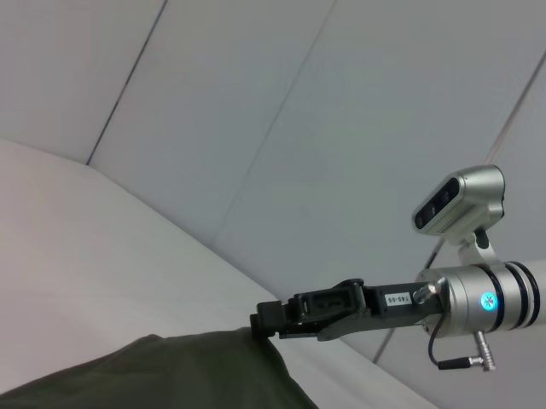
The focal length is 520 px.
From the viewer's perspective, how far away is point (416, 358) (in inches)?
32.22

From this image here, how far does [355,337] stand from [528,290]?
44.9 cm

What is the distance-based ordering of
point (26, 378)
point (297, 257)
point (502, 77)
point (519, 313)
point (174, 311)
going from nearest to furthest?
point (26, 378) → point (519, 313) → point (174, 311) → point (502, 77) → point (297, 257)

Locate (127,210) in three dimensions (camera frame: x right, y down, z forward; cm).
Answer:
(-26.5, 0.5, 98.8)

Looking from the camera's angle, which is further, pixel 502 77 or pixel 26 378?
pixel 502 77

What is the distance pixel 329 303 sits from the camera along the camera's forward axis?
437mm

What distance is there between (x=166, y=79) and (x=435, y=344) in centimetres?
77.5

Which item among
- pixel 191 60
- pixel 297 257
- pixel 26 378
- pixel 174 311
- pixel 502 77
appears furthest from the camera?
pixel 191 60

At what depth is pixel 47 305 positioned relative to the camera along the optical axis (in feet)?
1.535

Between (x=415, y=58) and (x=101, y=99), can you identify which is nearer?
(x=415, y=58)

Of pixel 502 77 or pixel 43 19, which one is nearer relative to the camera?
pixel 502 77

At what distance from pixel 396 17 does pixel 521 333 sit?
1.848ft

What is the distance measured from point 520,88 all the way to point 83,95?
847mm

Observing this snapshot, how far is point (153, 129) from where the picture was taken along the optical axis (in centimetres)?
115.5

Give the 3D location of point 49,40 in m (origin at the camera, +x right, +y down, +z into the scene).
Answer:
(-0.419, -0.323, 1.008)

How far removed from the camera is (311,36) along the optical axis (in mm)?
1004

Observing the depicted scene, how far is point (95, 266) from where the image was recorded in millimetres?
625

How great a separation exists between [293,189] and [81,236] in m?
0.409

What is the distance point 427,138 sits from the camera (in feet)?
2.837

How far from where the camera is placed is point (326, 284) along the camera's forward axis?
91.0cm

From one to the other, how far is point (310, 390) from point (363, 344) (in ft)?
0.962

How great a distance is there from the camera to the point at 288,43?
1.027 meters

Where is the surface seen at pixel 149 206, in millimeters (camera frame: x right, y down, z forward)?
(-254, -3, 1127)
